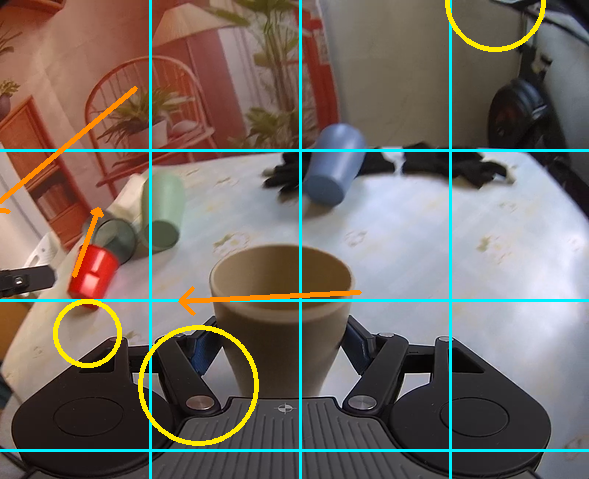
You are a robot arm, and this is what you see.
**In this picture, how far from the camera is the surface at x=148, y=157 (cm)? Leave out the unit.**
81.2

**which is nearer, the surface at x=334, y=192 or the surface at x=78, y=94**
surface at x=334, y=192

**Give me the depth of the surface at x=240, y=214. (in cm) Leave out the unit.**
36.5

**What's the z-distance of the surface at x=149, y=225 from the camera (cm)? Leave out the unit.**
31.1

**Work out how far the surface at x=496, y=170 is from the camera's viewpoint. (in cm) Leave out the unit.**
29.9

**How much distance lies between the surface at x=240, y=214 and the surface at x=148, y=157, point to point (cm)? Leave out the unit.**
66.2

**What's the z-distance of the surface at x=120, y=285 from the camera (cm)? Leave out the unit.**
31.5

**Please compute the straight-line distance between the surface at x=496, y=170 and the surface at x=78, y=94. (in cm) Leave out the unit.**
106.3

